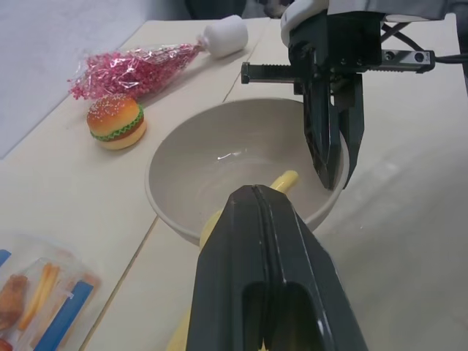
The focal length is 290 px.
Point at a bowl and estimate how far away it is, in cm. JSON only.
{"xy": [239, 142], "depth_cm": 26.0}
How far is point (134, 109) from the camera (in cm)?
45.0
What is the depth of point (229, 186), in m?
0.240
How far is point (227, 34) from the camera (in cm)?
54.3
